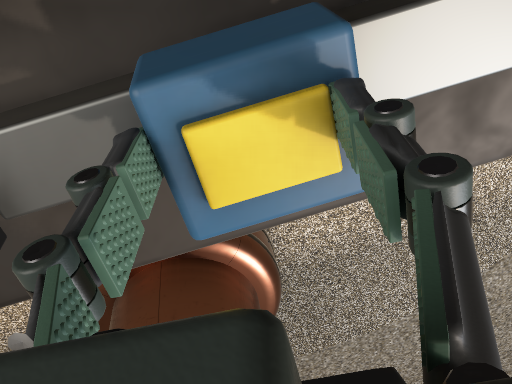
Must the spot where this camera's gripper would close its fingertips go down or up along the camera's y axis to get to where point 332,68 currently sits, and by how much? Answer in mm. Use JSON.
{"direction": "up", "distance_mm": 33}

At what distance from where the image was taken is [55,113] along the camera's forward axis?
0.22 m

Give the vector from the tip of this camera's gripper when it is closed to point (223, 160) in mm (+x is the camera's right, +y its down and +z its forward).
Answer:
(-8, 3, 11)

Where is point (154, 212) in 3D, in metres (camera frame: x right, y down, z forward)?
(-0.066, 0.013, 0.294)

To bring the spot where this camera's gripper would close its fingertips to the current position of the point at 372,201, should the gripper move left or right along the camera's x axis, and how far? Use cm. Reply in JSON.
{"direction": "right", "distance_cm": 4.1}

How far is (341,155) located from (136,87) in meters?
0.09

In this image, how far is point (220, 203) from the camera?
19.3 cm

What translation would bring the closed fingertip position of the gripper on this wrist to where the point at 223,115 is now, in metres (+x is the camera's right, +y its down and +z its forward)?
(-0.007, -0.014, 0.003)

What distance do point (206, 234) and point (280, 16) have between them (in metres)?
0.10

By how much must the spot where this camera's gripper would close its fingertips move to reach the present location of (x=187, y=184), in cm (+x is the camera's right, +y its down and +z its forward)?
(-2.4, 1.2, 2.1)

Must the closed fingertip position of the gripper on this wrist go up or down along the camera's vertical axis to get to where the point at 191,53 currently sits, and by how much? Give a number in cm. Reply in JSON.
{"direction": "up", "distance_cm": 4.1}

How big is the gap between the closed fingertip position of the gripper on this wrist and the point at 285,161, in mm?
23

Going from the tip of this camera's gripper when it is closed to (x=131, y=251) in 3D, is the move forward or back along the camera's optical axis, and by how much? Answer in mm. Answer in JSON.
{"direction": "back", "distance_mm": 23}

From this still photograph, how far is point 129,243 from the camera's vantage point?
0.486ft

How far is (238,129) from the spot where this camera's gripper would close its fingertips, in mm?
10

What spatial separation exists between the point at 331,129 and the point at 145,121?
0.07 meters

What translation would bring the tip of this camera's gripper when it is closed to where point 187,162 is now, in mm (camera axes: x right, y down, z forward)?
(-23, 3, 15)

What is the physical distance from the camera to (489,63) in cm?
23.8

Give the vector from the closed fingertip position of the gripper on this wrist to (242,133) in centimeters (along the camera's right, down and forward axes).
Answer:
(0.0, -0.8, 0.6)

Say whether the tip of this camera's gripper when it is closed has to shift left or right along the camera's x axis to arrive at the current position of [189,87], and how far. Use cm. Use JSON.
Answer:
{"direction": "left", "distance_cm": 2.0}
